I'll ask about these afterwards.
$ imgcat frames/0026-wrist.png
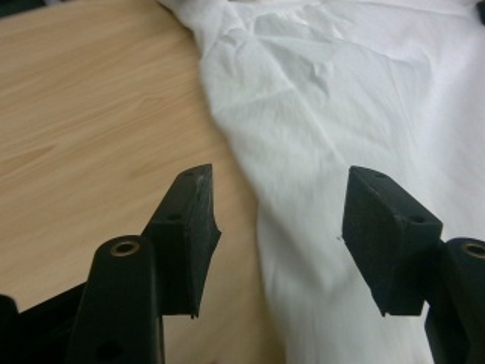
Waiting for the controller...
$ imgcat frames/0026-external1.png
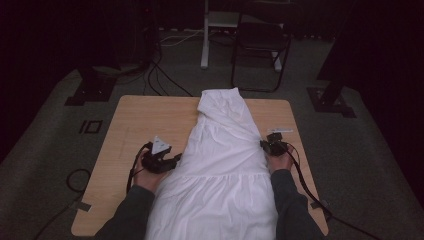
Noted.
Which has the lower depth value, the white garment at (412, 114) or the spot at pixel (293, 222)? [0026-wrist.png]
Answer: the spot at pixel (293, 222)
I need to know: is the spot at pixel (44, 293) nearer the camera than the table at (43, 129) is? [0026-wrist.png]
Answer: yes
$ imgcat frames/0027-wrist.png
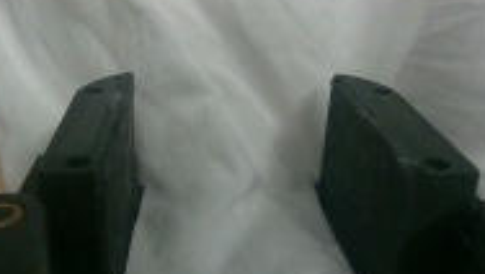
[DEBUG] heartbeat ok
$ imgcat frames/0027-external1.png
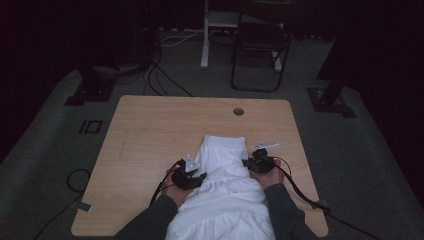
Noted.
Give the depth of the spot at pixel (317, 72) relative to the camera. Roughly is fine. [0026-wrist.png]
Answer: ~0.26 m
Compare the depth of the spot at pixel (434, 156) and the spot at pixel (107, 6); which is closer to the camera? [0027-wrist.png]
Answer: the spot at pixel (434, 156)
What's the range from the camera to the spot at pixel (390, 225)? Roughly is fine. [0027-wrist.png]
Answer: ~0.08 m
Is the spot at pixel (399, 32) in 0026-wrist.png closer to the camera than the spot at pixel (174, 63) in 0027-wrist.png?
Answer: no
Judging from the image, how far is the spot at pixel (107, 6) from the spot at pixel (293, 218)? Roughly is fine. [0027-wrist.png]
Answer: ~0.06 m
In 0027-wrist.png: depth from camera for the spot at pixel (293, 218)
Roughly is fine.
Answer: ~0.10 m
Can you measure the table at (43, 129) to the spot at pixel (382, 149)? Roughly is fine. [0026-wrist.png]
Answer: ~0.24 m
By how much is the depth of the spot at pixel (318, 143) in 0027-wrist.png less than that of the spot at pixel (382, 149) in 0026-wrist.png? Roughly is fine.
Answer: 0.10 m
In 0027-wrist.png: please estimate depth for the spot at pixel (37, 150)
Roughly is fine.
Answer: ~0.10 m
